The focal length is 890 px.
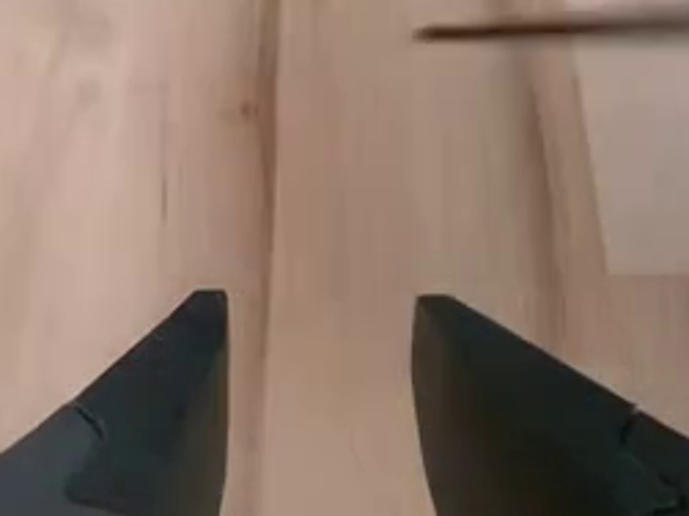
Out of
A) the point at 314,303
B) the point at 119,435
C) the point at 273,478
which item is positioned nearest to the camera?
the point at 119,435

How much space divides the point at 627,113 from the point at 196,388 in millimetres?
230

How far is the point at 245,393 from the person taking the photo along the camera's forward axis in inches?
9.00

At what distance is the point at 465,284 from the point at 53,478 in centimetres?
19.5

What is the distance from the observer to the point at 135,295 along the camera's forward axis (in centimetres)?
23.7

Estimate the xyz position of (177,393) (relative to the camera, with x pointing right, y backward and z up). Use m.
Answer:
(-0.014, -0.076, -0.012)

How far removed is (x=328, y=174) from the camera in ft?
0.849

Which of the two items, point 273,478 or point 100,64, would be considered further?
point 100,64

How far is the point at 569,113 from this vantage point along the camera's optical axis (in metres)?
0.276

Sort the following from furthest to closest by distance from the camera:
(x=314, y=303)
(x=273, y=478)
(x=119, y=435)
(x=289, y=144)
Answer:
(x=289, y=144), (x=314, y=303), (x=273, y=478), (x=119, y=435)

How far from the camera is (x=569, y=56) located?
0.936ft

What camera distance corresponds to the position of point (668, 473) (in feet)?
0.222

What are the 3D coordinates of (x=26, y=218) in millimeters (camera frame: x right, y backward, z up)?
(-90, -244, 11)

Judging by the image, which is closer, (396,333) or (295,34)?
(396,333)

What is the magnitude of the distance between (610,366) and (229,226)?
0.108 meters

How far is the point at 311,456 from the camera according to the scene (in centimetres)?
22.3

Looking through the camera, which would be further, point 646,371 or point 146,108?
point 146,108

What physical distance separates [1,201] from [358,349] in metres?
0.109

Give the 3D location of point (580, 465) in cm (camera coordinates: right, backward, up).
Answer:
(1.7, -6.8, -1.5)

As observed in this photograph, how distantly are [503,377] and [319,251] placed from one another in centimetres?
16.6

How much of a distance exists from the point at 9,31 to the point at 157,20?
0.047m

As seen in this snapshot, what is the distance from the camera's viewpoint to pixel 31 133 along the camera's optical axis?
0.256 metres

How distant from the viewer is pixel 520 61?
28.3 cm
